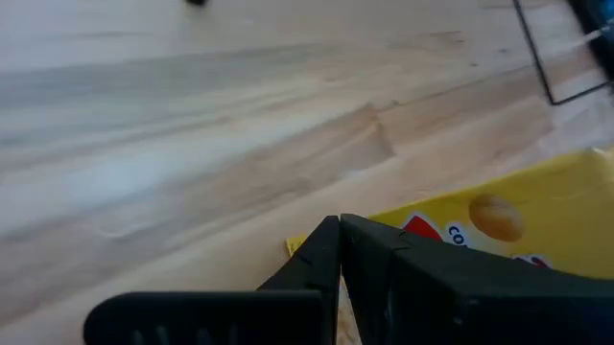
[INFO] the point at (x=91, y=70) camera distance: 0.129m
[INFO] the point at (x=43, y=114) camera depth: 0.116m
[INFO] direct distance the point at (x=91, y=70)–the point at (x=271, y=196): 0.094m
